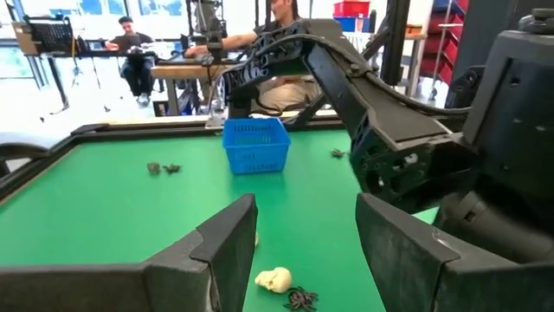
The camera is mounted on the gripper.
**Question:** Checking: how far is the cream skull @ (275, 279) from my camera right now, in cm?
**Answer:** 26.9 cm

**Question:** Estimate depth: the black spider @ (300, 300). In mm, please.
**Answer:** 260 mm

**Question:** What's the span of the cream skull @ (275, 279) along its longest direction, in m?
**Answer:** 0.036 m

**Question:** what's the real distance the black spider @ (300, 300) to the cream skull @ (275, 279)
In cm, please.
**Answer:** 3.0 cm

